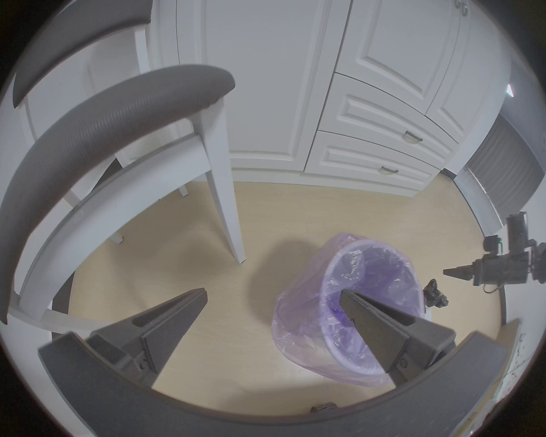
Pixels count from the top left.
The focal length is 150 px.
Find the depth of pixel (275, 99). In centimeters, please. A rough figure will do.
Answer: Maybe 34 centimeters.
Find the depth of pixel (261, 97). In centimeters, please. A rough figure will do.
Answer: Maybe 33 centimeters.
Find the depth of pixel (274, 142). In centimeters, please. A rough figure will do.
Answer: Maybe 46 centimeters.
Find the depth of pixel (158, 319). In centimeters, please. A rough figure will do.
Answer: Maybe 5 centimeters.
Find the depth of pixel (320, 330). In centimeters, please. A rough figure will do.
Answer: Maybe 16 centimeters.
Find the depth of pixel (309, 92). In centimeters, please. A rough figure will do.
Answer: Maybe 32 centimeters.
